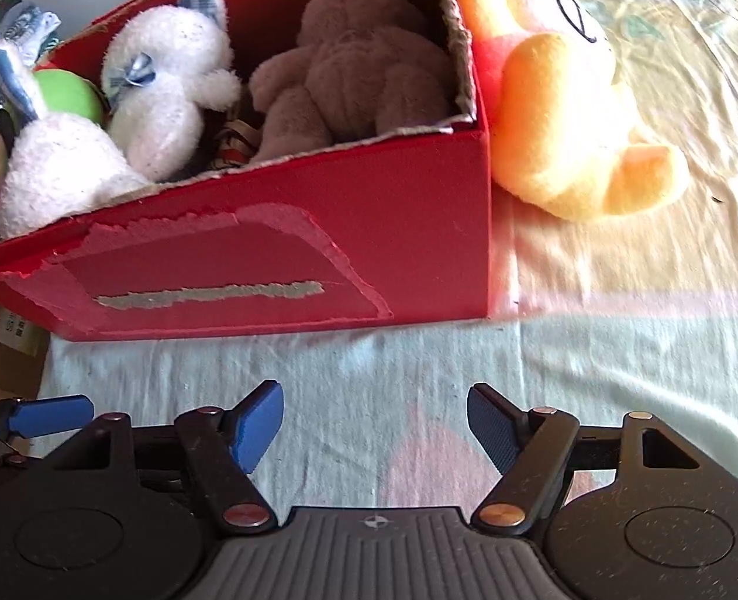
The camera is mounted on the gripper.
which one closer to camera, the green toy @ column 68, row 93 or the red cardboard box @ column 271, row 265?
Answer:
The red cardboard box
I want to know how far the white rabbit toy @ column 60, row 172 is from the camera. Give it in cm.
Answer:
13.4 cm
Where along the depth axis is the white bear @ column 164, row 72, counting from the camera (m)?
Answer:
0.184 m
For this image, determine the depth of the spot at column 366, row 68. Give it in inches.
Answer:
6.8 in
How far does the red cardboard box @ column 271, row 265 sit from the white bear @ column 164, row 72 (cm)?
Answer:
12.9 cm
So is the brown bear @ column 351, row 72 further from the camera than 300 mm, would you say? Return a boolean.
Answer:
False
